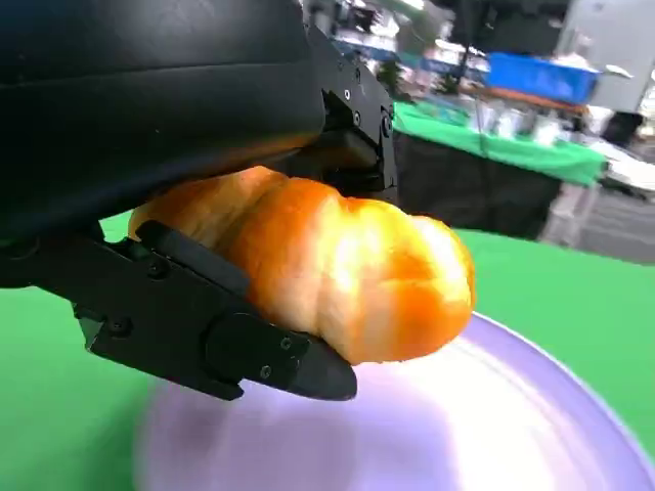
Would you say the point at (x=39, y=307) sits under 4 in away from the camera? -> Nope.
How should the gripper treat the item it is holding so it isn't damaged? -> Grip it gently to avoid squashing it.
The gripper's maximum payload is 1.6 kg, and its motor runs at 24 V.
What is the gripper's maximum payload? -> The gripper's maximum payload is 1.6 kg.
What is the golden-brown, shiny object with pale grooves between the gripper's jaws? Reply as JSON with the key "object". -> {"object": "bread roll"}
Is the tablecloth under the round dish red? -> No, it's green.
When you look at this photo, can you tell me which of the two, the point at (x=291, y=427) or the point at (x=473, y=258), is positioned farther away from the camera that took it? -> The point at (x=473, y=258).
From the camera, how far is the point at (x=563, y=369) (inches)? -> 7.5 in.
Please report the distance between the lens and the plate at (x=491, y=431). I need it in inches. -> 7.1 in.
